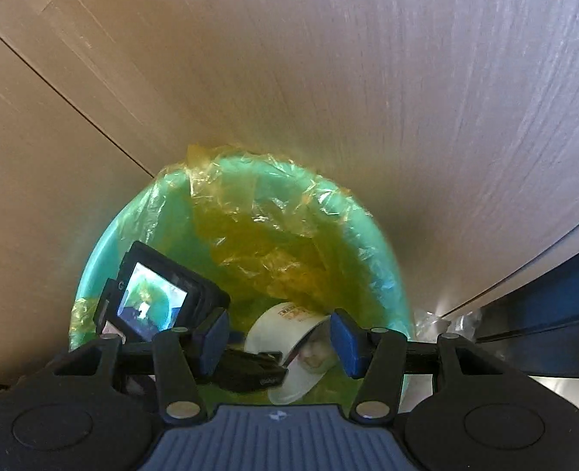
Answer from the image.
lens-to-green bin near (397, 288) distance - 0.24 meters
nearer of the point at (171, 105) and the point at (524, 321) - the point at (171, 105)
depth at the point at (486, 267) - 0.27 meters
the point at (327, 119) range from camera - 0.20 meters
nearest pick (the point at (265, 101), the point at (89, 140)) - the point at (265, 101)
